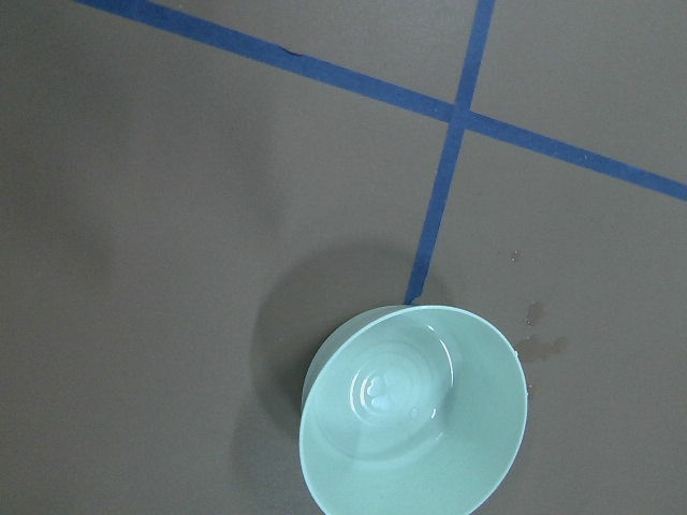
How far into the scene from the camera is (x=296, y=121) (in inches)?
9.57

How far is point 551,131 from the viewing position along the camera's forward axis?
0.930 ft

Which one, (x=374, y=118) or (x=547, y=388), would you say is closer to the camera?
(x=374, y=118)

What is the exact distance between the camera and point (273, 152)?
242mm

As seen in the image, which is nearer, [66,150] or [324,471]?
[66,150]

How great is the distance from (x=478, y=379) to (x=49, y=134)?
0.782 ft

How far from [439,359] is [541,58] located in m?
0.176

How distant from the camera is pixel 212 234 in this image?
0.787ft

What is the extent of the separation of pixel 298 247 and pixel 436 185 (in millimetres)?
82

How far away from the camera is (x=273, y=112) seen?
23.9 centimetres

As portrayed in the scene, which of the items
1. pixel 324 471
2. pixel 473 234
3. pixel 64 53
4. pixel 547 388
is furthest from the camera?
pixel 547 388

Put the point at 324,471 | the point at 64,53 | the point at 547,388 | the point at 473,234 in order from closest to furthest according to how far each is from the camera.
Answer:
the point at 64,53 → the point at 324,471 → the point at 473,234 → the point at 547,388

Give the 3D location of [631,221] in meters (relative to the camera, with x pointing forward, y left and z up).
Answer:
(0.310, -0.179, 0.024)

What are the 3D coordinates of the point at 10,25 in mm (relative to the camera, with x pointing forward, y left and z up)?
(204, 138, 97)

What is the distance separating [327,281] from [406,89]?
0.351 feet

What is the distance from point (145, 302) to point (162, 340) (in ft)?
0.068

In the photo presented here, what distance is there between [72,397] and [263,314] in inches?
3.78

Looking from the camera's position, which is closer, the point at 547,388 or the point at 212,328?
the point at 212,328

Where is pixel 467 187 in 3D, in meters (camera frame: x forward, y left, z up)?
(0.274, -0.068, 0.040)

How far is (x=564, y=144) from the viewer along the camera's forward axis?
0.287 meters

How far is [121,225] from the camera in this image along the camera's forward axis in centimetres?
22.8

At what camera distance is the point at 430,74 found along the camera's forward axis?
0.847 feet

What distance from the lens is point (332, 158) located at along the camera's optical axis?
25.1cm
